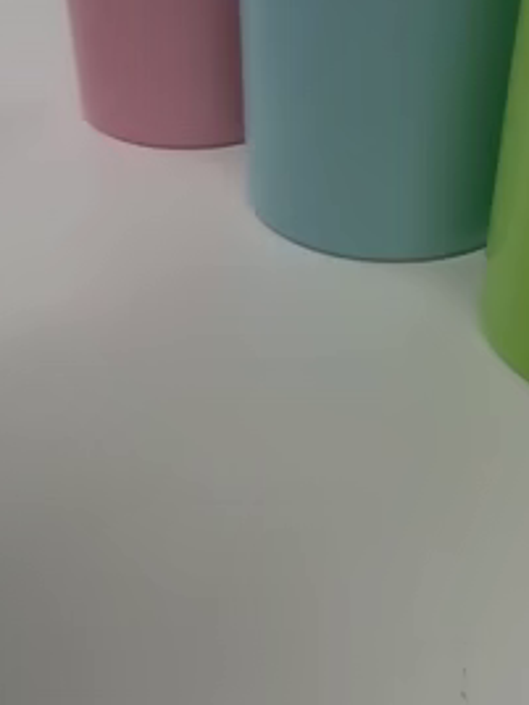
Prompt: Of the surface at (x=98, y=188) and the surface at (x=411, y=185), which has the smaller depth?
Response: the surface at (x=411, y=185)

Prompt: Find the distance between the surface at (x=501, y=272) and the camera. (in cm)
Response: 44.5 cm

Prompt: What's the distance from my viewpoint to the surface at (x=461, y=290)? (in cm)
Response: 49.9 cm

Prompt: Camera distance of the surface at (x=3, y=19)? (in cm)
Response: 79.5 cm

